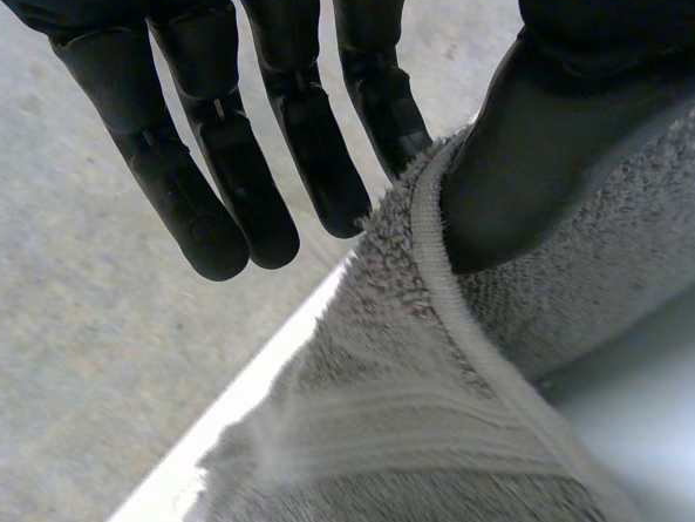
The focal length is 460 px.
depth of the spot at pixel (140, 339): 561 mm
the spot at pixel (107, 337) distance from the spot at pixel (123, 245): 112 mm
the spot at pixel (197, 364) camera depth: 585 mm
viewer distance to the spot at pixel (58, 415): 519 mm
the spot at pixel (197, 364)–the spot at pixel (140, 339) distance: 76 mm
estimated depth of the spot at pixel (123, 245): 562 mm
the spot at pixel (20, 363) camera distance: 509 mm
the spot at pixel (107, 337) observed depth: 547 mm
